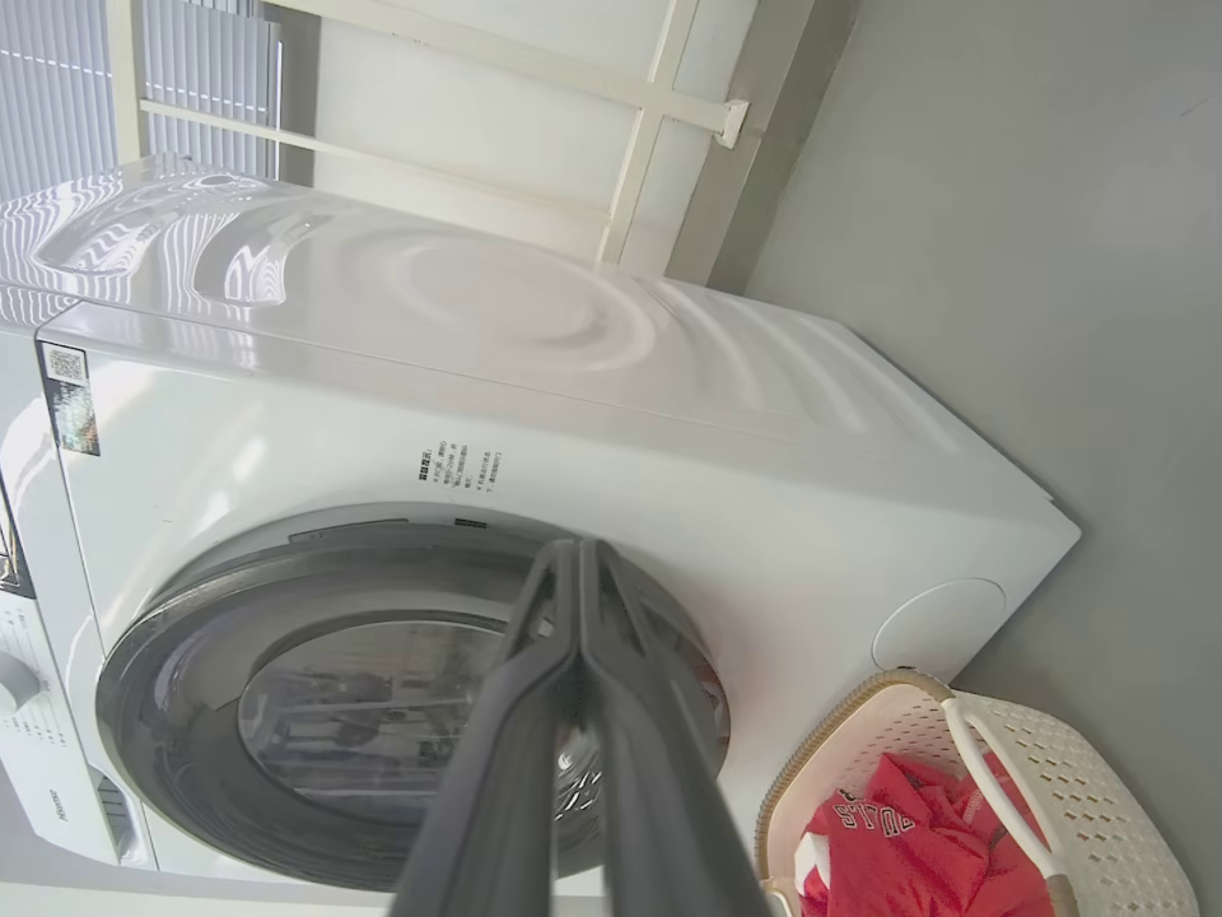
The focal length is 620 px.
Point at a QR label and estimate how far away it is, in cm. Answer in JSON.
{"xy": [69, 383], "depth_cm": 34.4}
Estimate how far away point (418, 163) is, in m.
1.220
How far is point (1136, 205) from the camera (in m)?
0.479
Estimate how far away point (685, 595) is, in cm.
44.4
